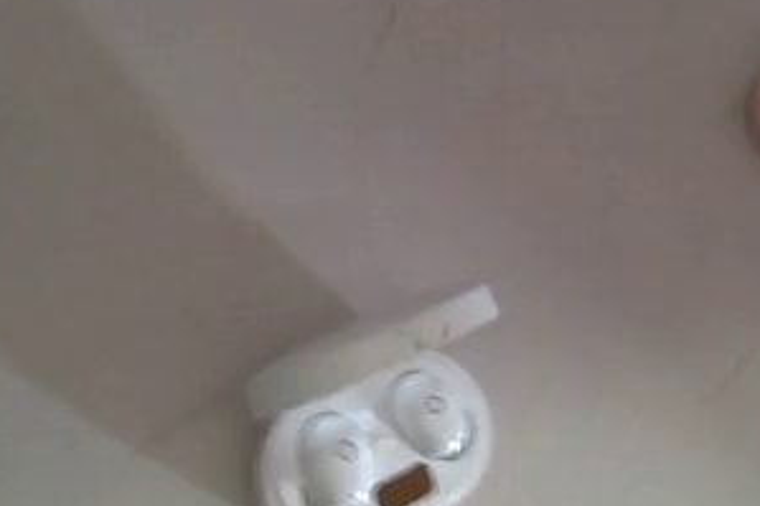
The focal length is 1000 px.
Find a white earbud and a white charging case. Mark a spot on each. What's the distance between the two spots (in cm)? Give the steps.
White earbud: pixel (339, 476), depth ≈ 22.3 cm
White charging case: pixel (380, 443), depth ≈ 23.3 cm
Offset in the image plane ≈ 1.0 cm
Depth offset = 23.3 - 22.3 = 1.0 cm
Total distance = √(offset in the image plane² + depth offset²) = √(1.0² + 1.0²) = 1.4 cm
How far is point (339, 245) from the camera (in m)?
0.257
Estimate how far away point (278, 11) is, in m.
0.261
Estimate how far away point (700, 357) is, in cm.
31.5
